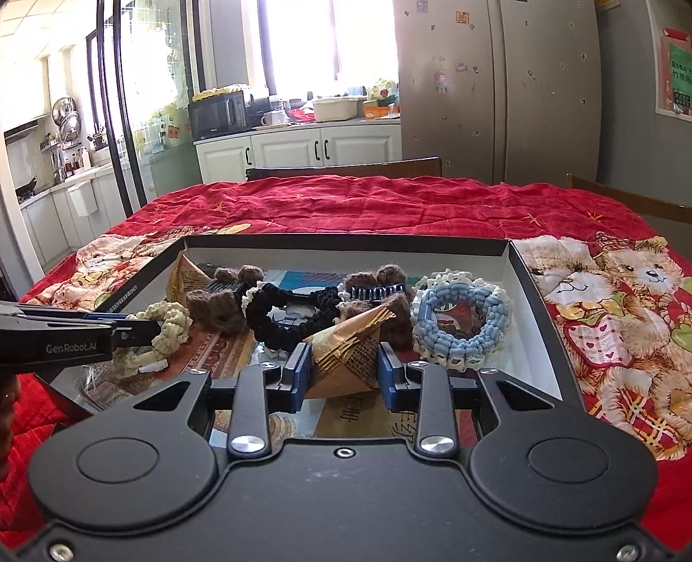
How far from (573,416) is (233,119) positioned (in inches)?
81.80

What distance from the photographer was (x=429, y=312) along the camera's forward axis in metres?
0.188

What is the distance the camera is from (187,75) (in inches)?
71.12

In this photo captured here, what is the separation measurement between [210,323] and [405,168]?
0.550 meters

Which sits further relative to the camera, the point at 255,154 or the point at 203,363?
the point at 255,154

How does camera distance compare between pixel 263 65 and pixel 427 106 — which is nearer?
pixel 427 106

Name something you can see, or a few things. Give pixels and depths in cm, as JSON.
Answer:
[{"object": "shallow black cardboard tray", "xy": [526, 277], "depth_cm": 20.0}]

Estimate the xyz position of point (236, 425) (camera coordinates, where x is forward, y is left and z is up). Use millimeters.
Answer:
(62, 23, -33)

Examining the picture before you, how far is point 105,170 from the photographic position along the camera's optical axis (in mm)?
1937

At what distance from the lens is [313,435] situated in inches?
5.84

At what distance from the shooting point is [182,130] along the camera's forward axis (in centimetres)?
189.5

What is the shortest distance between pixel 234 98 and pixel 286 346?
194.0 cm

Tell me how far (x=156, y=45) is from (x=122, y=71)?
18.12 inches

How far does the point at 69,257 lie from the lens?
1.218 feet

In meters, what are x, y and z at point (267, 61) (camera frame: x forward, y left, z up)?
(1.911, 0.555, 1.514)

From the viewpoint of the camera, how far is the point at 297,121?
1789 mm

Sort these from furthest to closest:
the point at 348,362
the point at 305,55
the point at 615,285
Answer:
the point at 305,55
the point at 615,285
the point at 348,362

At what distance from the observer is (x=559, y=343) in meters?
0.140
